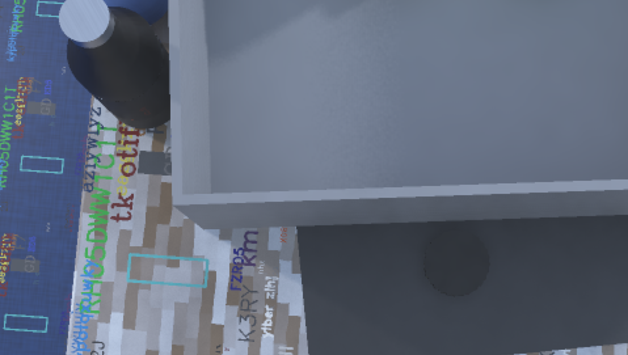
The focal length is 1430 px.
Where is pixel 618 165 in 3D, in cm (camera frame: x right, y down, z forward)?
(22.8, -0.9, 106.3)

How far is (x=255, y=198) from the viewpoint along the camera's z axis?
903 millimetres

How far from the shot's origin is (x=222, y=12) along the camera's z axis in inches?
42.91

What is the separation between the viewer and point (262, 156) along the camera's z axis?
1.07 metres

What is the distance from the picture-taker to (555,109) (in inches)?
42.15

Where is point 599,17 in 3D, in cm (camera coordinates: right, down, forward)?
(21.7, -12.2, 107.8)

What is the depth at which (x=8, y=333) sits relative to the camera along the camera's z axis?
169.5 cm

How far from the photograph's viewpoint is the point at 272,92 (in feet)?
3.54

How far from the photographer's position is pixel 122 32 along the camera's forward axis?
90.1 centimetres

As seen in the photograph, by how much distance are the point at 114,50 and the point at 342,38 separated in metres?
0.24

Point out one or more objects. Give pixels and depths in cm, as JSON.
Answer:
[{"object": "bottle", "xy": [117, 60], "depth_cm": 91.4}]

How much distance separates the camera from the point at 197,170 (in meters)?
0.99
